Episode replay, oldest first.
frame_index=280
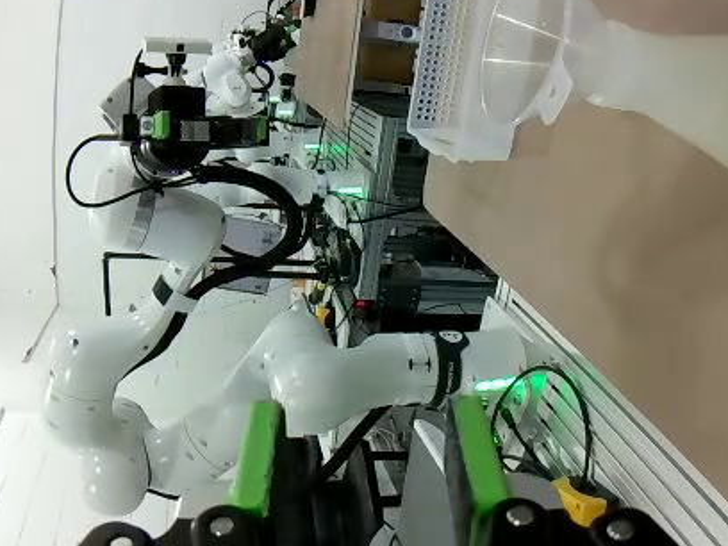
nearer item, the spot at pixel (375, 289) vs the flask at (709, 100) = flask at (709, 100)
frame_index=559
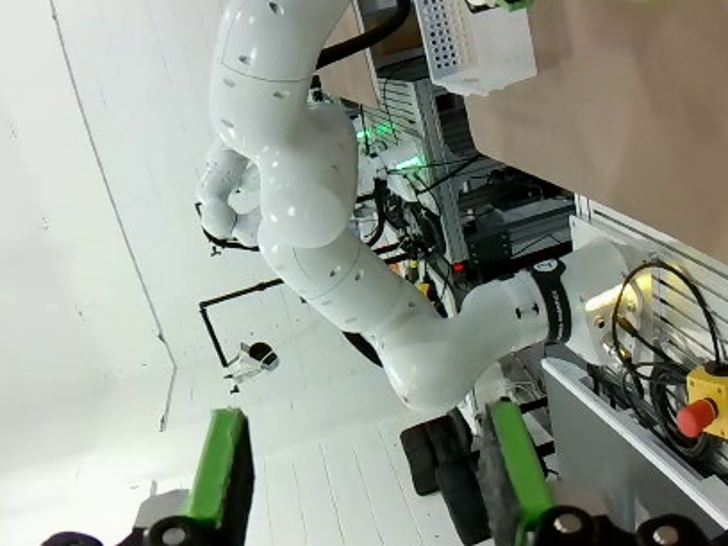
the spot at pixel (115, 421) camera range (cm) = 472.6
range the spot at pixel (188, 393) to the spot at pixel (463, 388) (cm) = 449.4
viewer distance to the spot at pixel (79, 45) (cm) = 392.2
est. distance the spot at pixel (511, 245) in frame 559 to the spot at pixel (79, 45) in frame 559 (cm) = 330.1
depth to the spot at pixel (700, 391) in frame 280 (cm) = 45.3
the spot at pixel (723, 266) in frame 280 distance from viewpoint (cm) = 43.7
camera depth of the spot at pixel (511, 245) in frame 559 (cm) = 224.5
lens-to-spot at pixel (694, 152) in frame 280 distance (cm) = 47.0
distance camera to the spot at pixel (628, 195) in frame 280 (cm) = 55.4
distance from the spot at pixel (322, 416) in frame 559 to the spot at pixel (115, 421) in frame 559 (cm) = 172.8
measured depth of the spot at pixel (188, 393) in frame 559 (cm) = 500.7
